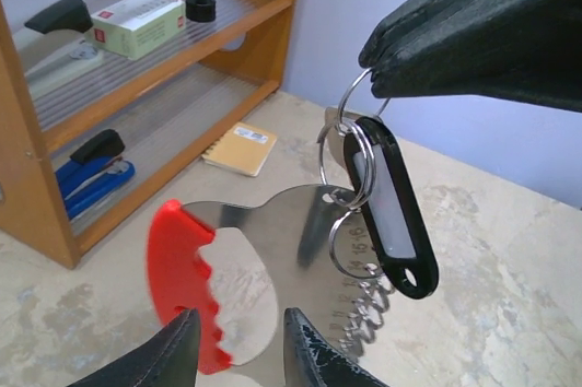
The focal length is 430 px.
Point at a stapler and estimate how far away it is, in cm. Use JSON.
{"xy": [95, 172], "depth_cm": 50.9}
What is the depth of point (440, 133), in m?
0.713
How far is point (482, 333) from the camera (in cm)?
47.5
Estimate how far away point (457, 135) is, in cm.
70.0
